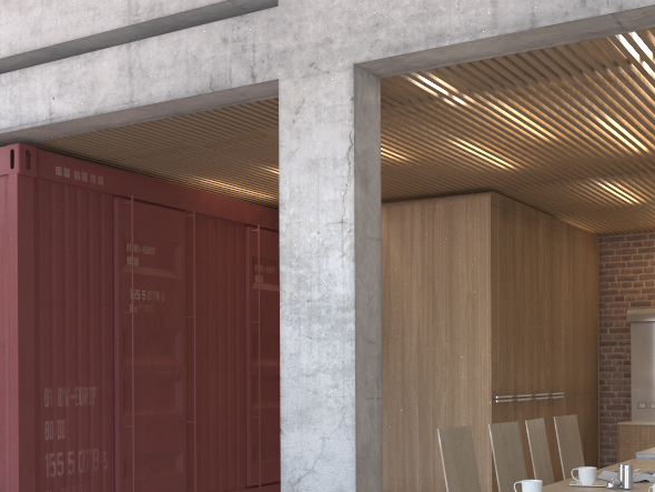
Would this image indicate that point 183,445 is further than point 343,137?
Yes

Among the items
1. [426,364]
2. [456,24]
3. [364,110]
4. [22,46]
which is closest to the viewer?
[456,24]

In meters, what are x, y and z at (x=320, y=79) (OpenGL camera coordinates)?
(-0.04, 0.97, -5.95)

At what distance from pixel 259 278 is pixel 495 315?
2373mm

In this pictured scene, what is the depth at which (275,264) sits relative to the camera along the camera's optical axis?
33.8 ft

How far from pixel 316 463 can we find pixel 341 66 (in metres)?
2.34

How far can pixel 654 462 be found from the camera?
6.11 metres

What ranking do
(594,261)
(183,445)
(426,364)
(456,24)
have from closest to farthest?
1. (456,24)
2. (183,445)
3. (426,364)
4. (594,261)

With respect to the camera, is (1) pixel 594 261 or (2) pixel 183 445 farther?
(1) pixel 594 261

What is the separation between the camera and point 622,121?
7.21 metres

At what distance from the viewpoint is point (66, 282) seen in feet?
25.4

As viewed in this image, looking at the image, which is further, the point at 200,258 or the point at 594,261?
the point at 594,261

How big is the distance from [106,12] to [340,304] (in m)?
2.78

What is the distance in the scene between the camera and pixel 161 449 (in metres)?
8.47

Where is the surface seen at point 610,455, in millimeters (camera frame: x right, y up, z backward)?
(3690, -2730, -12488)

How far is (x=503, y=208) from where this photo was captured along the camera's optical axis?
9.84 meters

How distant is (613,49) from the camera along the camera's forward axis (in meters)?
5.66

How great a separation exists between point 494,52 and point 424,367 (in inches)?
181

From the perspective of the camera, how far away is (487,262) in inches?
372

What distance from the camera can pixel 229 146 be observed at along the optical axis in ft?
25.7

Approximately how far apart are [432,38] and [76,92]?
9.00 ft

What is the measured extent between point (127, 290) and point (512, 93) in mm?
3662

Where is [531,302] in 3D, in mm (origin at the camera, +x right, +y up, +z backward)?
(2171, -609, -10406)
